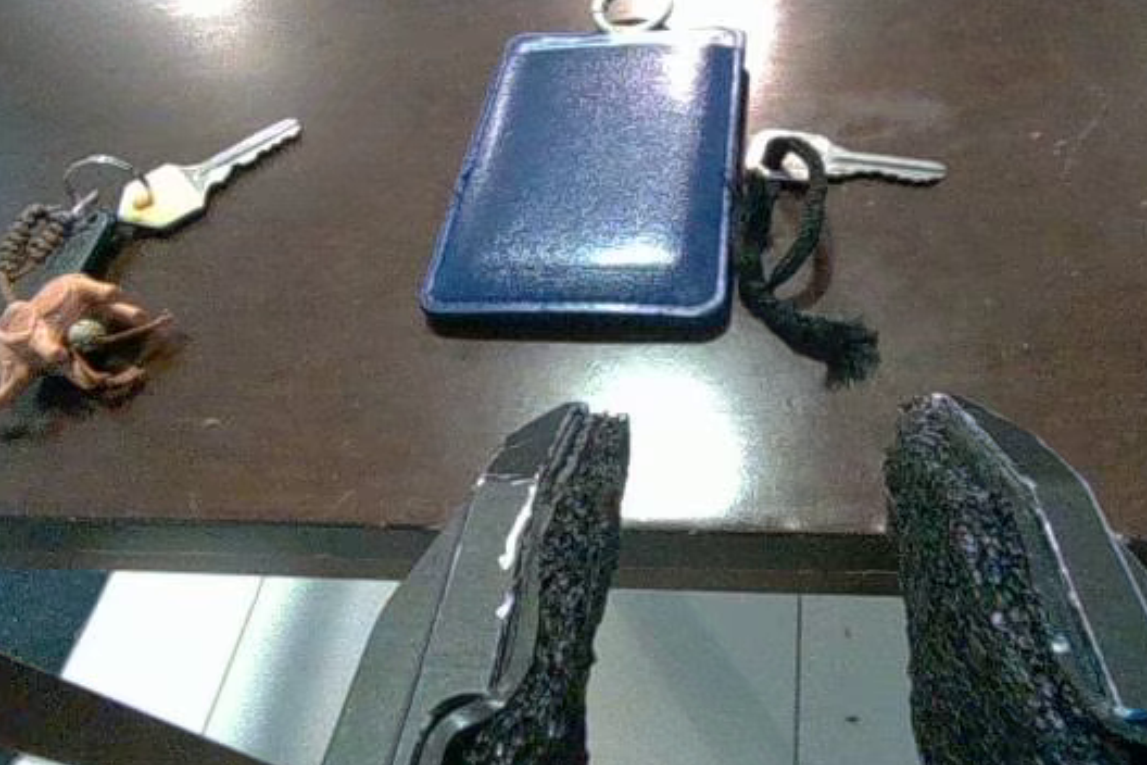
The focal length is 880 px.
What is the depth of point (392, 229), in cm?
22.3
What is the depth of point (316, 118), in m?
0.254
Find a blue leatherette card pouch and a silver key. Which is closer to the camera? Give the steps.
Blue leatherette card pouch: pixel (589, 216), depth ≈ 21.0 cm
Silver key: pixel (168, 194), depth ≈ 23.2 cm
Comparison: 21.0 < 23.2
Closer to the camera: blue leatherette card pouch
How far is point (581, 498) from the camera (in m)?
0.091
